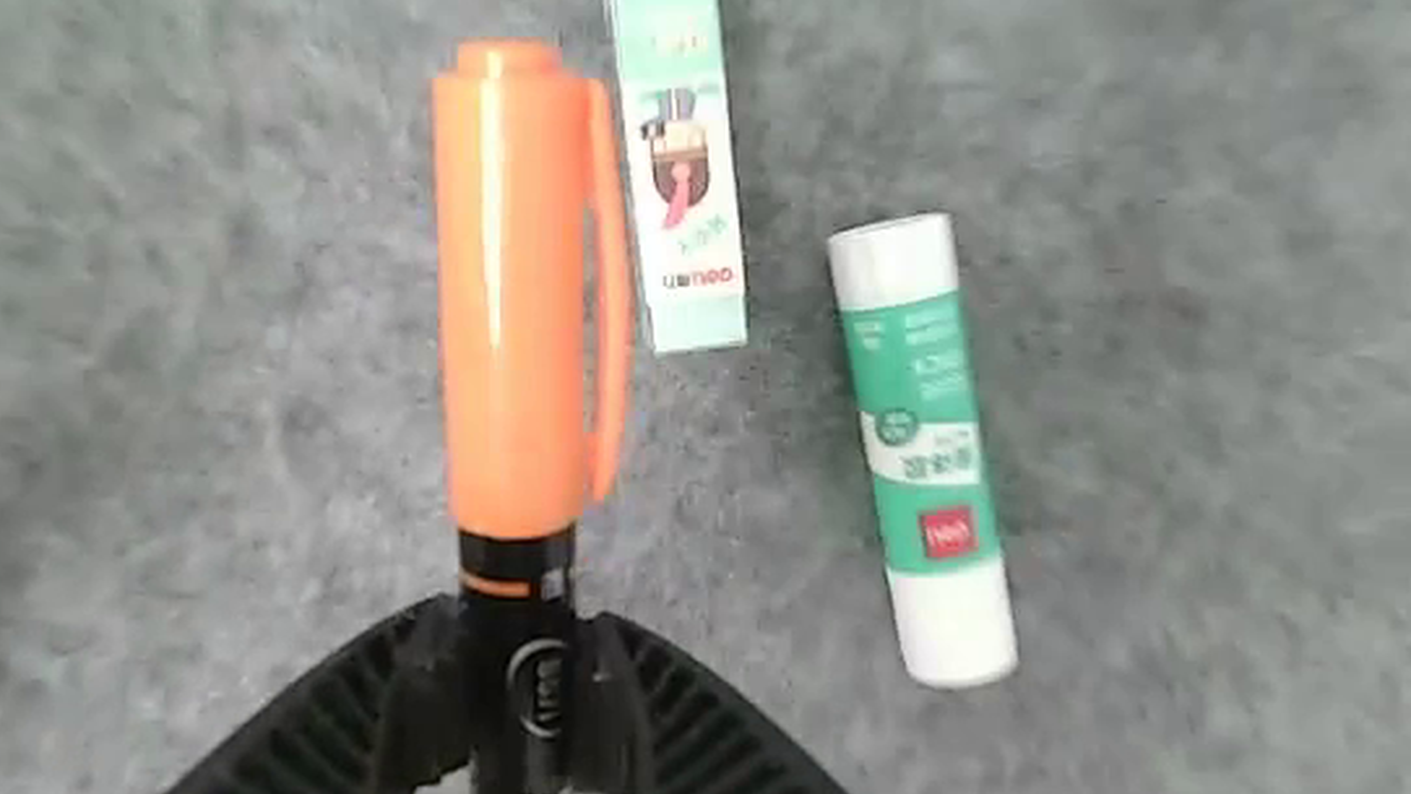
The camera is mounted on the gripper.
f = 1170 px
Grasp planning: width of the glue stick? From the image, the width of the glue stick is estimated at 19 millimeters.
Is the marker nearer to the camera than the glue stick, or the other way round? The glue stick and the marker differ in depth, and the closer of them is the marker.
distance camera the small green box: The estimated depth of the small green box from the camera is 186 millimeters.
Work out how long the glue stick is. Based on the photo, the length of the glue stick is estimated at 82 millimeters.
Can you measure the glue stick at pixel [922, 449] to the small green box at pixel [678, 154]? Going straight from the glue stick to the small green box covers 63 millimeters.
